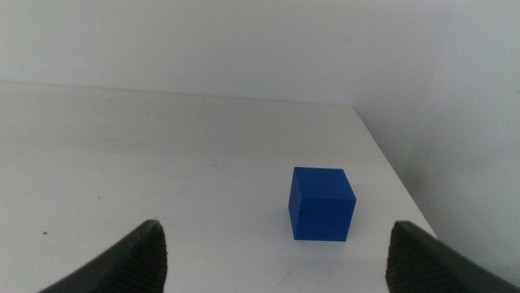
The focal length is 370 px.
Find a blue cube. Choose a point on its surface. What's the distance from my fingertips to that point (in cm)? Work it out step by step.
Where the fingertips would meet: pixel (277, 247), depth ≈ 11.9 cm
Blue cube: pixel (322, 204), depth ≈ 32.3 cm
Forward = object depth − fingertip depth = 32.3 − 11.9 = 20.4 cm
Right of the fingertips ≈ 5.3 cm
Down from the fingertips ≈ 1.7 cm
Total distance = √(forward² + right² + down²) = √(20.4² + 5.3² + 1.7²) = 21.1 cm
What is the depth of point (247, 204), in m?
0.385
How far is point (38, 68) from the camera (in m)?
0.609
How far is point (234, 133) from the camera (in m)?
0.528
